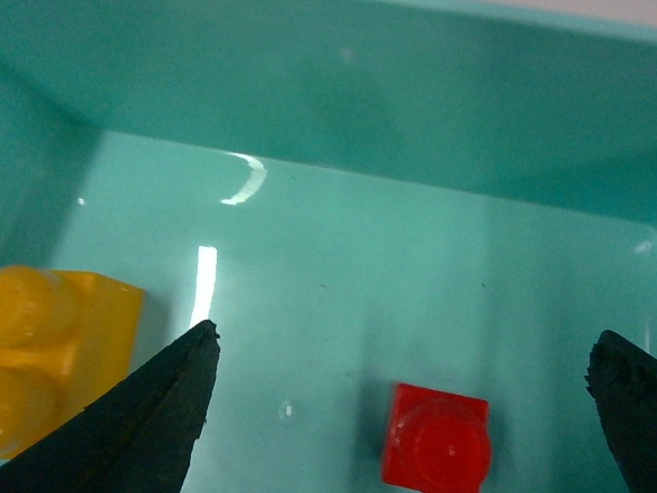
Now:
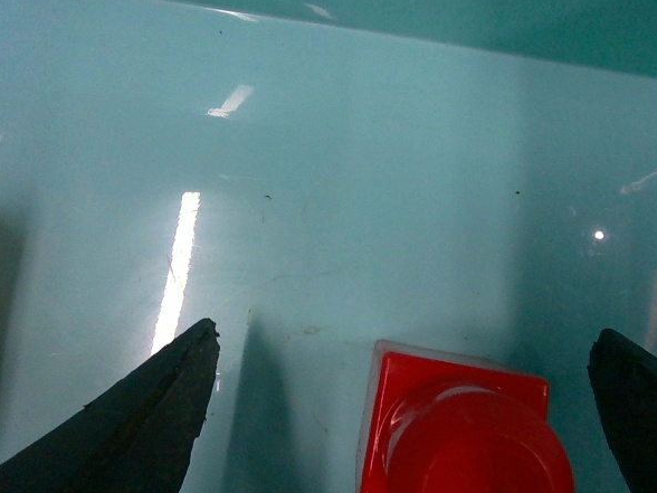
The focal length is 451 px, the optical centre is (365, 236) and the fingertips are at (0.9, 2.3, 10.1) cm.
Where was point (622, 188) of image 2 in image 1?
[556, 283]
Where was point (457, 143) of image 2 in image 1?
[445, 253]
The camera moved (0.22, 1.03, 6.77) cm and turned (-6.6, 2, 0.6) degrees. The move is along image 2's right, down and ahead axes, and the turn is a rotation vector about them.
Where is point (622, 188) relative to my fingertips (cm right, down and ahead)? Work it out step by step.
Match in image 1: (556, 283)
Lens distortion: small
With the camera's turn undone = (556, 283) rotated by (6.6, -2, -0.6) degrees = (537, 229)
Disparity in x = 537 − 622 = -85 px
Pixels from centre = 537 − 365 = 172 px
Depth = (focal length × move right − pixels from centre × move ahead) / disparity = (451 × 0.22 − 172 × 6.77) / (-85) = (99.22 − 1164.44) / (-85) = -1065.22 / (-85) = 12.5 cm
Right of the camera = (x − centre x) × depth / focal length = (622 − 365) × 12.5 / 451 = 7.1 cm
Down from the camera = (y − centre y) × depth / focal length = (188 − 236) × 12.5 / 451 = -1.3 cm
From the fingertips = (right, down, depth) − fingertips = (7.1, -1.3, 12.5) − (0.9, 2.3, 10.1) = (6.2, -3.6, 2.4) cm
Between the fingers? no
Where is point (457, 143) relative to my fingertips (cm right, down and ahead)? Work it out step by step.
Match in image 1: (445, 253)
Lens distortion: small
With the camera's turn undone = (445, 253) rotated by (6.6, -2, -0.6) degrees = (429, 200)
Disparity in y = 200 − 143 = 57 px
Pixels from centre = 200 − 236 = -36 px
Depth = (focal length × move down − pixels from centre × move ahead) / disparity = (451 × 1.03 − (-36) × 6.77) / 57 = (464.53 − (-243.72)) / 57 = 708.25 / 57 = 12.4 cm
Right of the camera = (x − centre x) × depth / focal length = (457 − 365) × 12.4 / 451 = 2.5 cm
Down from the camera = (y − centre y) × depth / focal length = (143 − 236) × 12.4 / 451 = -2.6 cm
From the fingertips = (right, down, depth) − fingertips = (2.5, -2.6, 12.4) − (0.9, 2.3, 10.1) = (1.6, -4.9, 2.3) cm
Between the fingers? no
